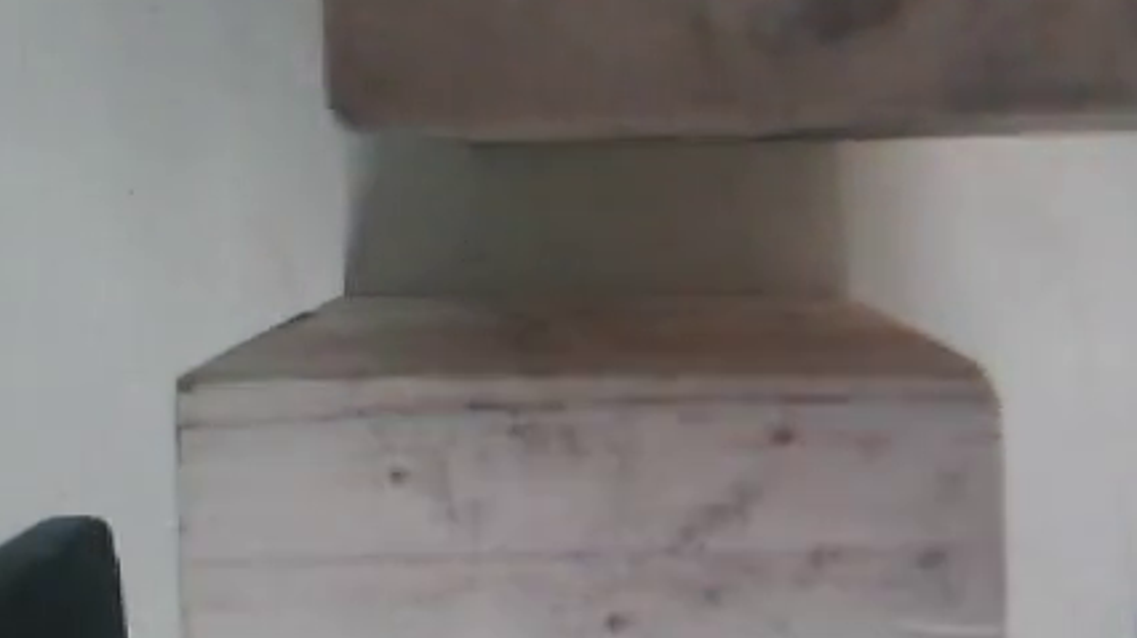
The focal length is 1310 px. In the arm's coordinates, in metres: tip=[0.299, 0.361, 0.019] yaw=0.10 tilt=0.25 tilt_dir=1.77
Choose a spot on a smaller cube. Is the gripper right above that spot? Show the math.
Smaller cube: pixel (585, 572)
Where the gripper would land: (625, 606)
Error right in the picture ~ -0.004 m
Error up in the picture ~ 0.014 m
Picture right, in the arm's axes = (cos(yaw), sin(yaw)) = (cos(0.10), sin(0.10)) = (0.995, 0.100)
Picture up, in the arm's axes = (-sin(yaw), cos(yaw)) = (-0.100, 0.995)
Move = error right * picture right + error up * picture up = -0.004 * (0.995, 0.100) + 0.014 * (-0.100, 0.995) = (-0.005, 0.014) m
New position = tip + move = (0.299, 0.361) + (-0.005, 0.014) = (0.294, 0.375) m
Distance to move = sqrt((-0.005)**2 + 0.014**2) = 0.015 m
Lined up (within 0.02 m)? 0.015 < 0.02, so yes
